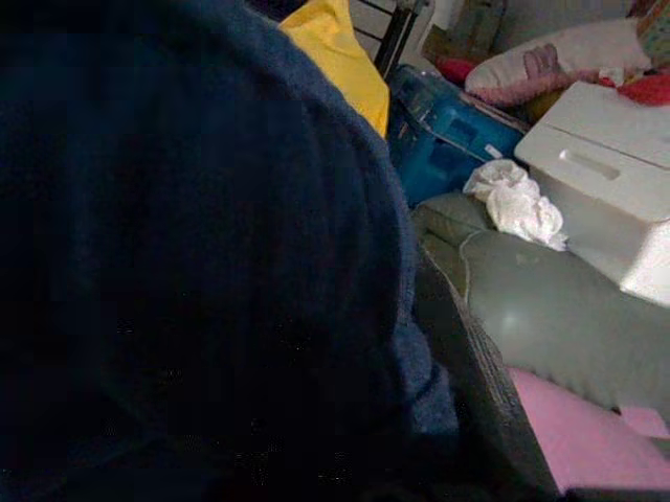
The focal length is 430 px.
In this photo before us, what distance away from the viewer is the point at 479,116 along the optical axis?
0.993 m

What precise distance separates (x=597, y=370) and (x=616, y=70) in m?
0.748

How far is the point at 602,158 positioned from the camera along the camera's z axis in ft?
2.617

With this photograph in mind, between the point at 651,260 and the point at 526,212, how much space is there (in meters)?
0.219

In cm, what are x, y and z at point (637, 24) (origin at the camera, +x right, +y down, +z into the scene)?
(76.2, -56.0, 105.2)

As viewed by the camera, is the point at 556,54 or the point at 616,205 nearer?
the point at 616,205

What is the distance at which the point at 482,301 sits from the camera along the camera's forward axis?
0.667m

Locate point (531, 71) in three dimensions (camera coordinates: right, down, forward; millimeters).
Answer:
(521, -464, 1103)

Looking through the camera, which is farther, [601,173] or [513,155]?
[513,155]

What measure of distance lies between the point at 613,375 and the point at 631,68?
2.508 feet

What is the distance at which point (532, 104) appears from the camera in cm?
113.4

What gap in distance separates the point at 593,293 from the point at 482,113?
48.9cm

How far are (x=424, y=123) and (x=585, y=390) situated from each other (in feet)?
2.123

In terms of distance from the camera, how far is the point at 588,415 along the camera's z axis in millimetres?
648

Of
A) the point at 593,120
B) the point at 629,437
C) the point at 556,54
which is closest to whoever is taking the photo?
the point at 629,437

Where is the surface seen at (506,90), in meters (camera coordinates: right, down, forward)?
(0.470, -0.428, 1.142)

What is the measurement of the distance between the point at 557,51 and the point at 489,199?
546mm

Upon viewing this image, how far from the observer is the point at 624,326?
0.730 meters

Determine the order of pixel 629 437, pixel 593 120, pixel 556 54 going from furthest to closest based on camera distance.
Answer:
pixel 556 54 > pixel 593 120 > pixel 629 437

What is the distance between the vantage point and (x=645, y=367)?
0.733 metres

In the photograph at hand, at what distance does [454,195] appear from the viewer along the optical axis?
939 millimetres

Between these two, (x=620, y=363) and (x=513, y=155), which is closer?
(x=620, y=363)

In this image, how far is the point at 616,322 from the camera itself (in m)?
0.727
